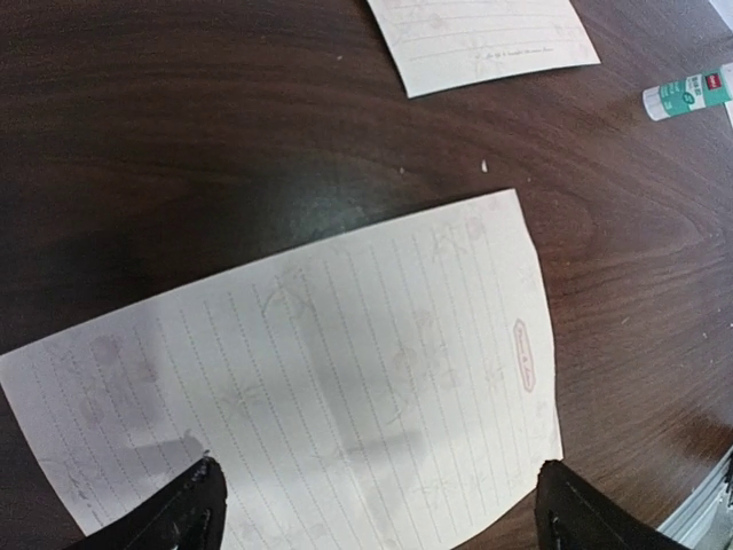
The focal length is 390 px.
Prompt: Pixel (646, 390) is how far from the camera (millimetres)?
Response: Around 209 mm.

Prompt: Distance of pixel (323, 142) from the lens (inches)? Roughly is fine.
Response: Around 5 in.

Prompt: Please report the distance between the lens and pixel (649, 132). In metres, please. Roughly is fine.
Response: Around 0.21 m.

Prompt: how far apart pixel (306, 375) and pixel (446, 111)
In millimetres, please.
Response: Around 113 mm.

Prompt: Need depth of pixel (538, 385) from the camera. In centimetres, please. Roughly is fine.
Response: Around 16 cm.

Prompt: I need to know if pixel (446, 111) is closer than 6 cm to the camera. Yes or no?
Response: No.

